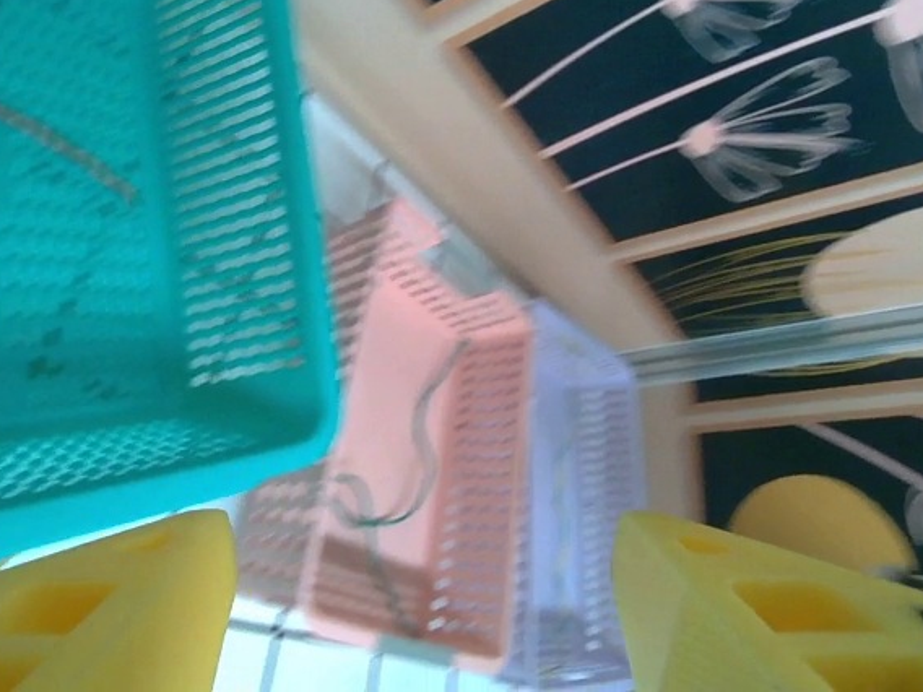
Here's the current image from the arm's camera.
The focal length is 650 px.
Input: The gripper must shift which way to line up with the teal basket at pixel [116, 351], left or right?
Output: left
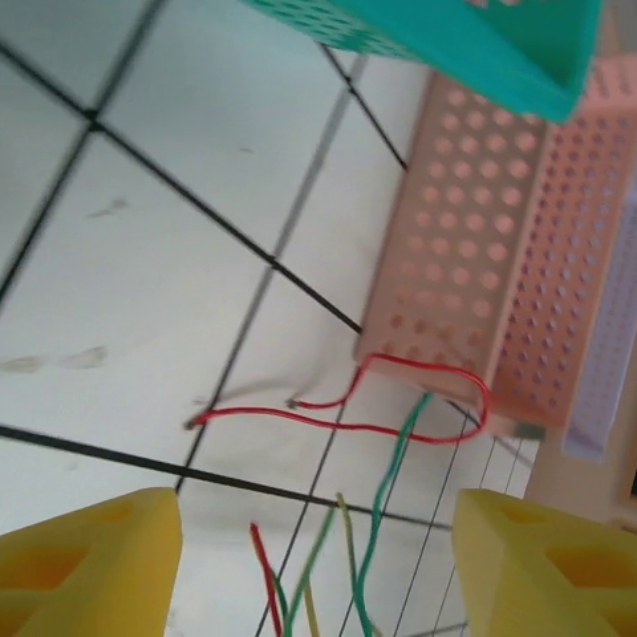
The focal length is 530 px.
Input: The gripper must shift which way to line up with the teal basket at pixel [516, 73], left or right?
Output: right
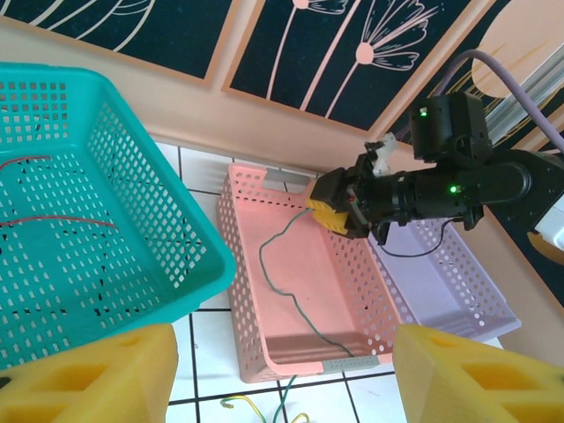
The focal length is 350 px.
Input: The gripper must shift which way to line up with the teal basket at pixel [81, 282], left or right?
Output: left
